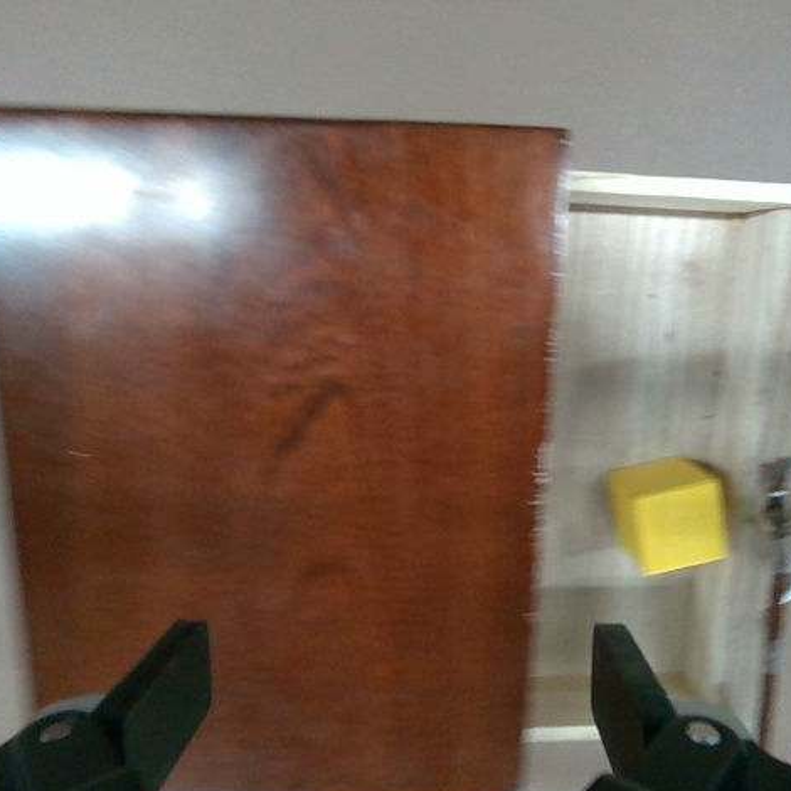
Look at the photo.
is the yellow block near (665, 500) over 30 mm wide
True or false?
true
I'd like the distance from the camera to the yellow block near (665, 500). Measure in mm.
Approximately 365 mm.
